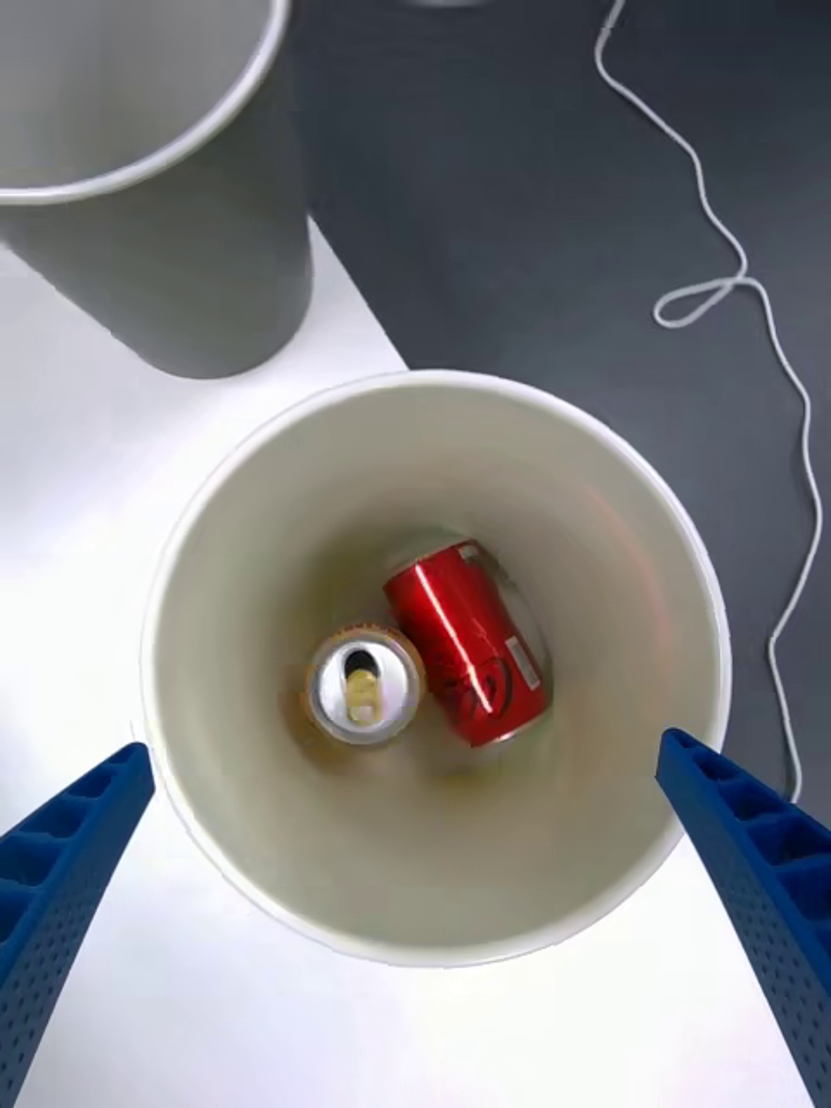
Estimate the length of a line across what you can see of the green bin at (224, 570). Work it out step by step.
Physical span: about 20.4 cm
Edge pixels: (320, 940), (547, 395)
Span in the image = sqrt((547 - 320)^2 + (940 - 395)^2) = 590 px
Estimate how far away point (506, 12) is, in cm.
146.2
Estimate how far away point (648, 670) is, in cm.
28.5
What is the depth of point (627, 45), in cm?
141.9
